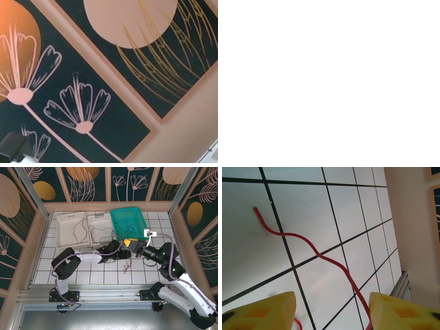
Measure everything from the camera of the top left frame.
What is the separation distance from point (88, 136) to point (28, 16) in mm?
318

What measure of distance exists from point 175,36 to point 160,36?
43 mm

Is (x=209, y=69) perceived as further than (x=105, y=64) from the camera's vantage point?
Yes

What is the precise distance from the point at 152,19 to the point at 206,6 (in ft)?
0.538

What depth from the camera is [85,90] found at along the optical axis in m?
0.801

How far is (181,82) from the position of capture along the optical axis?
874 mm

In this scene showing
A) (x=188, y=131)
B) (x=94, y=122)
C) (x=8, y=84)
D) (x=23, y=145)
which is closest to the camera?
(x=23, y=145)

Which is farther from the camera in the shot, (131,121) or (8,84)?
(131,121)

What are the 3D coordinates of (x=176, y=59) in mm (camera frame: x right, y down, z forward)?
(177, -58, 868)

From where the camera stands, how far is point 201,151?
82.2 centimetres

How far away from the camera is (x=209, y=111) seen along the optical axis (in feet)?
2.952

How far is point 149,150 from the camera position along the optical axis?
33.51 inches

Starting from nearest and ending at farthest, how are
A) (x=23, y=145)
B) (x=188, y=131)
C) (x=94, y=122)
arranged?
(x=23, y=145) → (x=94, y=122) → (x=188, y=131)

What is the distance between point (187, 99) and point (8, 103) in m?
0.459

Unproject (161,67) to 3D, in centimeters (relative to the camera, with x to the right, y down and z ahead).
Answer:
(13.8, -3.5, 85.8)

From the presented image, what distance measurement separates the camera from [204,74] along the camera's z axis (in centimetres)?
89.4

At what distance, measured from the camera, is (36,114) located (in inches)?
30.31

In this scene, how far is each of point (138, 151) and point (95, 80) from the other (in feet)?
0.699

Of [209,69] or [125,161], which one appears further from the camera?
[209,69]

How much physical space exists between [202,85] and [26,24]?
0.483 m

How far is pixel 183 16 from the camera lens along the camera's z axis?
2.858 feet

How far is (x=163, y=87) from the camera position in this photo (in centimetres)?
86.0

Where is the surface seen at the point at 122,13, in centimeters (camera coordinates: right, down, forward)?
(3.4, -16.9, 82.4)
